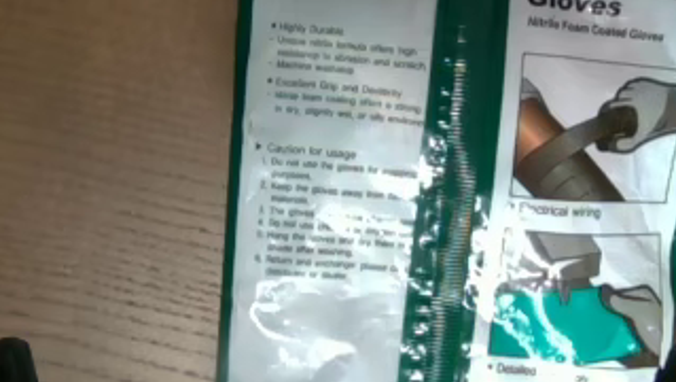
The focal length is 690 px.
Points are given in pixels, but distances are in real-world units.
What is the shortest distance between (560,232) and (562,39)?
53mm

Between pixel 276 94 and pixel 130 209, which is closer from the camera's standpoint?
pixel 276 94

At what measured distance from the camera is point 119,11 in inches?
7.77

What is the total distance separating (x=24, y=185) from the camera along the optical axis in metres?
0.21

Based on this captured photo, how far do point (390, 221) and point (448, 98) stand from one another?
3.8 centimetres

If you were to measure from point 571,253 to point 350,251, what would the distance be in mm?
61

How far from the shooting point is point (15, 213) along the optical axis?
20.9 centimetres

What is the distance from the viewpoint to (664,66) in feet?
0.61

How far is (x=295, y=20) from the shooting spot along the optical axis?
0.18 m

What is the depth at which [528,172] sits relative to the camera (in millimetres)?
187

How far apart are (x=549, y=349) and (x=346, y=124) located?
0.09 metres

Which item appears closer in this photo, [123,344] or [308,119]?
[308,119]

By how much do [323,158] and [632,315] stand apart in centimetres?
9.8

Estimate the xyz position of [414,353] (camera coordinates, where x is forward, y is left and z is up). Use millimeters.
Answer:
(200, -22, -46)

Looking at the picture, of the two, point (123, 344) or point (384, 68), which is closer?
point (384, 68)

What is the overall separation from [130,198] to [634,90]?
0.486 ft

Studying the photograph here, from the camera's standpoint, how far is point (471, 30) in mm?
179

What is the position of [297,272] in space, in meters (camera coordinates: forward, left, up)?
(0.198, 0.011, -0.023)

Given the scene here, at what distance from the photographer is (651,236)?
196mm

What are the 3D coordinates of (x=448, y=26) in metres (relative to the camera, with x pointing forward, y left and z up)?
(0.180, -0.029, 0.044)

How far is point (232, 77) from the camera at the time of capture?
201mm
